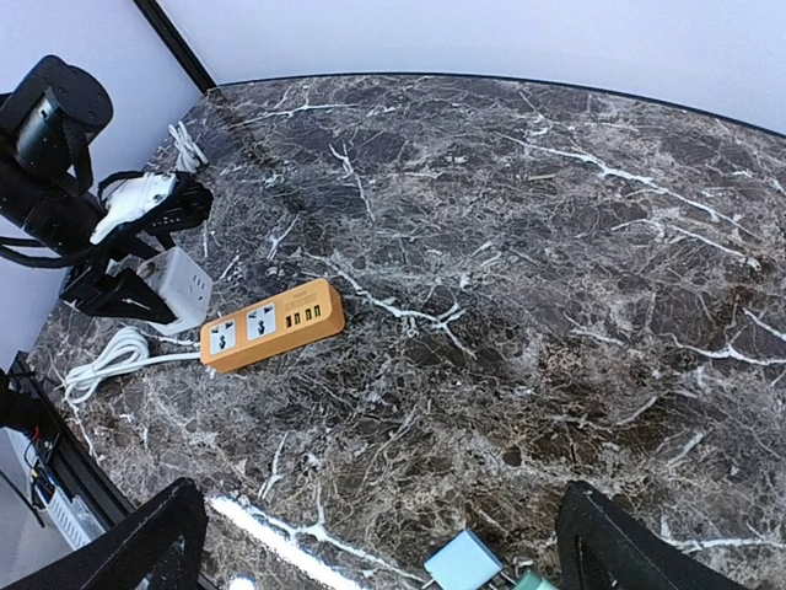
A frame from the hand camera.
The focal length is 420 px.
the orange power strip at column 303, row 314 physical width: 2.2 inches
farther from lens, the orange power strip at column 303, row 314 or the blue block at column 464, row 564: the orange power strip
